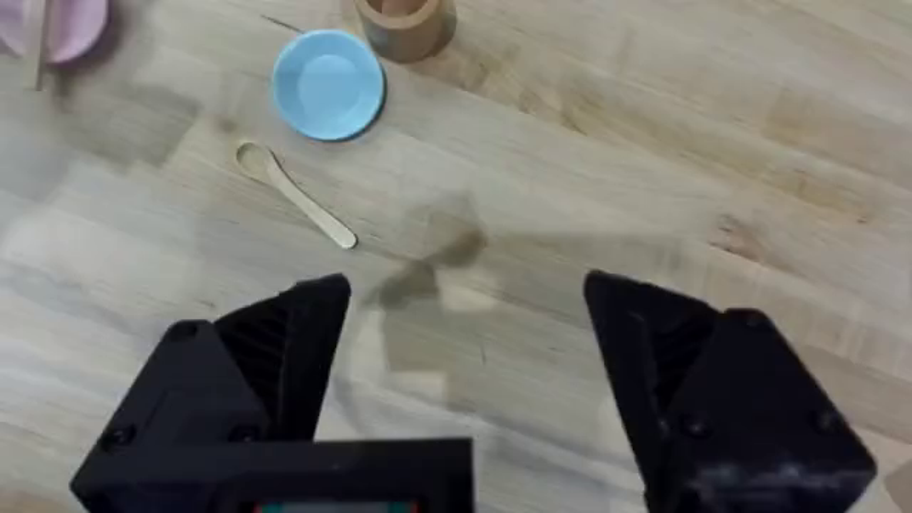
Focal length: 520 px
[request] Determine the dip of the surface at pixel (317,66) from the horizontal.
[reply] 3 degrees.
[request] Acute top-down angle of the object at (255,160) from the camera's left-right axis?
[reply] 45 degrees.
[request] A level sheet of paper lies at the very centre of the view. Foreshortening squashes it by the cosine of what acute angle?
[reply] 2 degrees.
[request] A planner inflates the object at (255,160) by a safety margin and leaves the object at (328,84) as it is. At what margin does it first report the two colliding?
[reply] 2.4 cm.
